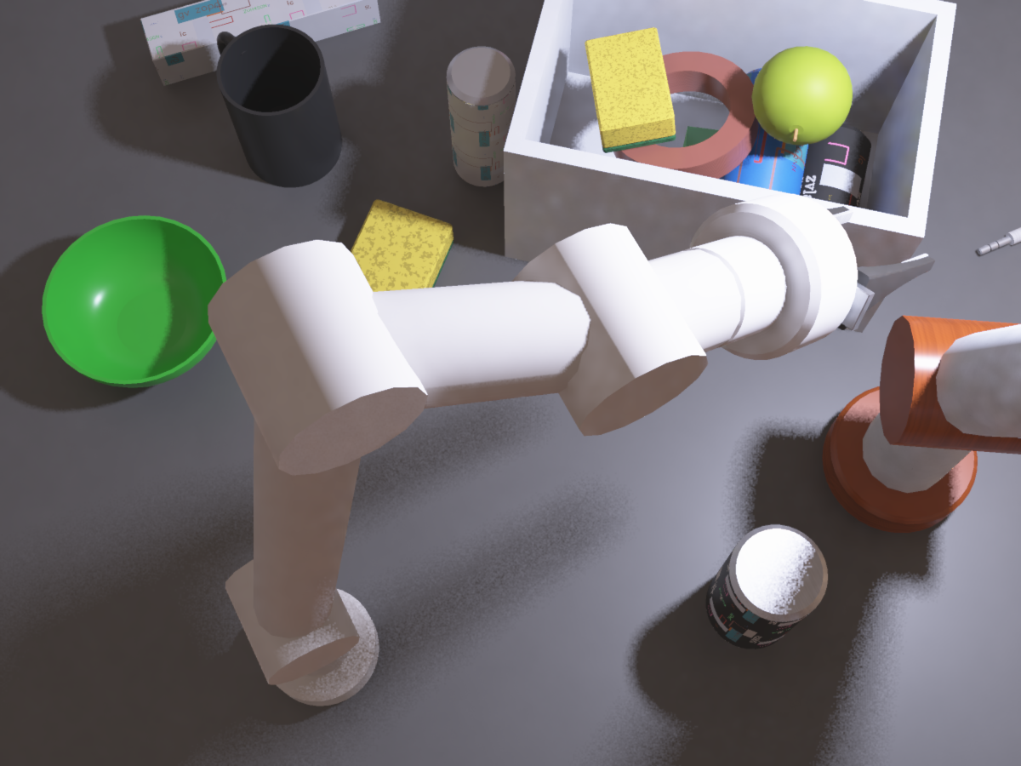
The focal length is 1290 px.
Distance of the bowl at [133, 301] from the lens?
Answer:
106.4 cm
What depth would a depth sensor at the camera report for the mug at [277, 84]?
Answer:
110.2 cm
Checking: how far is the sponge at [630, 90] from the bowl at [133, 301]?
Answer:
43.9 cm
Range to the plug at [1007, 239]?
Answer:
107.7 cm
